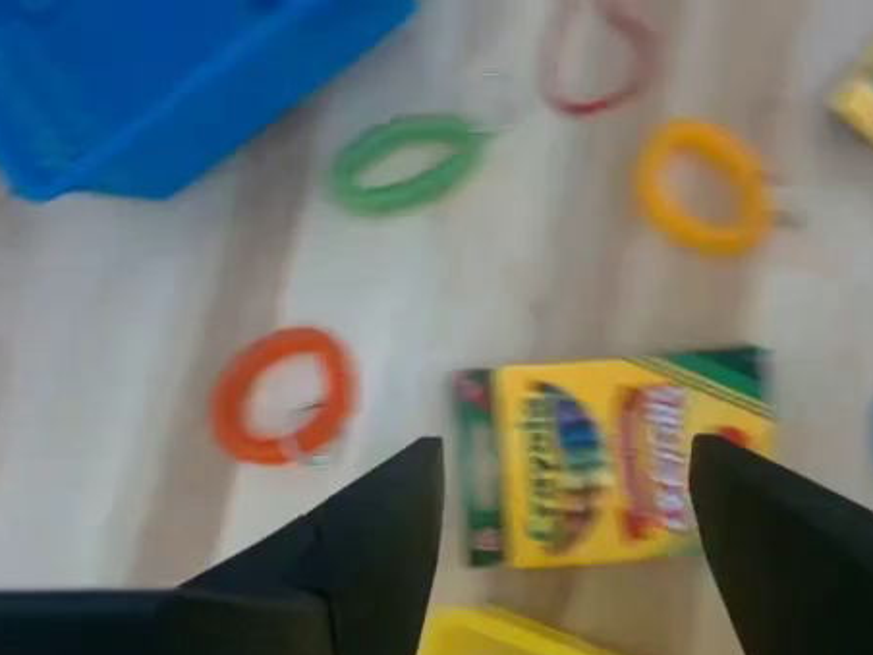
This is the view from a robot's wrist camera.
Can you tell me how I should move the hand, sideways, vertically and forward or back, to get to the blue basket @ (116, 89), in centimetres? Reply in plain English. -> You'd move 16.8 cm left, 7.0 cm up and 16.6 cm forward.
How far to the left or right of where the gripper is pointing is the yellow basket @ (489, 654), in centimetres? Reply in plain English. -> Maybe 2.0 cm left.
please estimate depth for the yellow basket @ (489, 654)
In centimetres, please. Reply in plain English. -> Somewhere near 22.2 cm.
